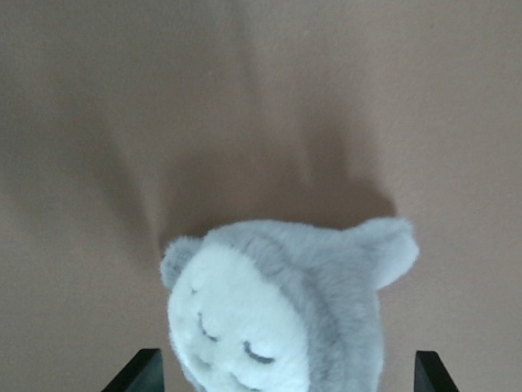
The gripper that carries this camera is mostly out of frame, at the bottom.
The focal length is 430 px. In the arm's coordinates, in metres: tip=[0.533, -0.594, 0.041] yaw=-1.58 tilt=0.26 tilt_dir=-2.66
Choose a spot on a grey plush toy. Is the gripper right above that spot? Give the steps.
Grey plush toy: at (279, 341)
Where the gripper would land: (288, 375)
Error right in the picture ≈ -0.003 m
Error up in the picture ≈ 0.027 m
Picture right, in the arm's axes = (cos(yaw), sin(yaw)) = (cos(-1.58), sin(-1.58)) = (-0.009, -1.000)
Picture up, in the arm's axes = (-sin(yaw), cos(yaw)) = (1.000, -0.009)
Move = error right × picture right + error up × picture up = -0.003 × (-0.009, -1.000) + 0.027 × (1.000, -0.009) = (0.027, 0.003) m
Goal = tip + move = (0.533, -0.594) + (0.027, 0.003) = (0.560, -0.591) m
Distance to move = √(0.027² + 0.003²) = 0.027 m
Lined up (within 0.02 m)? 0.027 ≥ 0.02, so no
